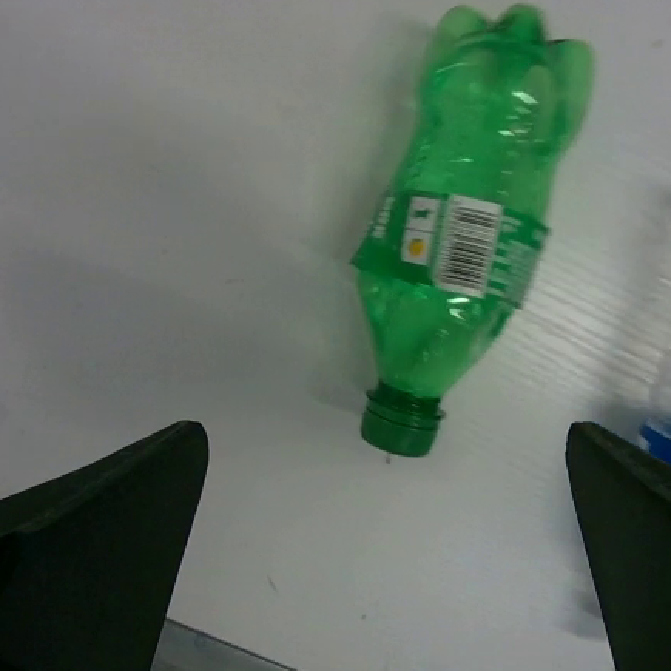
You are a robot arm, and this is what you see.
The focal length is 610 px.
the green cap breadth	28 millimeters
the green bottle distance from viewpoint	196 millimeters
distance from camera to the green cap	224 millimeters
